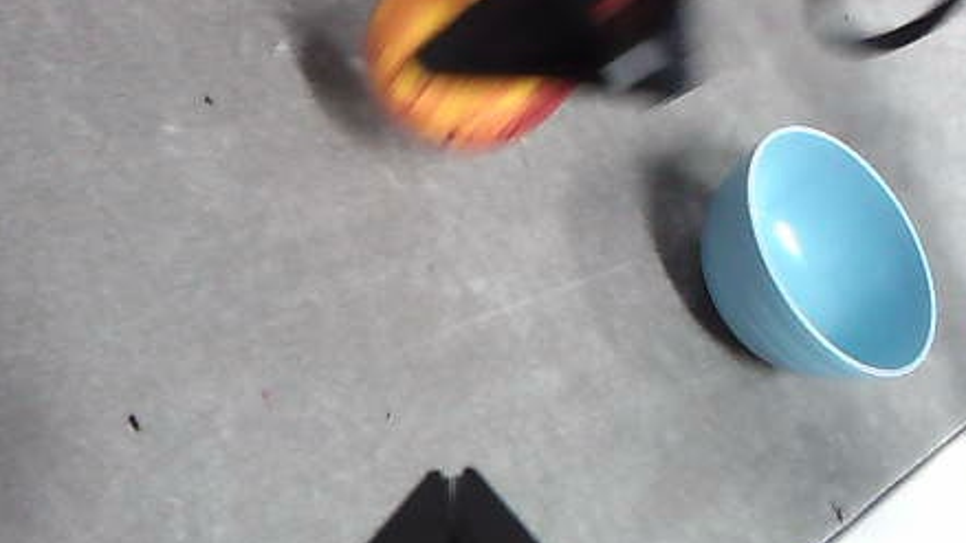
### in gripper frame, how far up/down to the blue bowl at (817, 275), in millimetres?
down by 116 mm

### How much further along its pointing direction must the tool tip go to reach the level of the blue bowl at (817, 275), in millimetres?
~367 mm

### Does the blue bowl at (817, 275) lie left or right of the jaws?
right

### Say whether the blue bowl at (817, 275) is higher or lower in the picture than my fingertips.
higher

